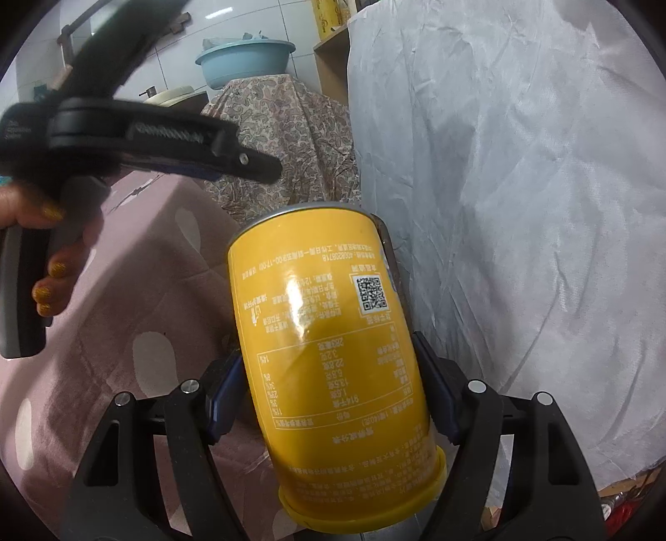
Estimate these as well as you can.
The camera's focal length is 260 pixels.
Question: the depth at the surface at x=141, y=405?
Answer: Estimated at 6.1 cm.

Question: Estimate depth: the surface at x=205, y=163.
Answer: Its depth is about 10.1 cm.

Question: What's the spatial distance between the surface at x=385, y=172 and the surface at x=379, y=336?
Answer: That's roughly 40.0 cm.

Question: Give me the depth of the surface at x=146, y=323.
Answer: Close to 17.3 cm.

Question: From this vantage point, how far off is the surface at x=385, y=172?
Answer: Around 41.9 cm.

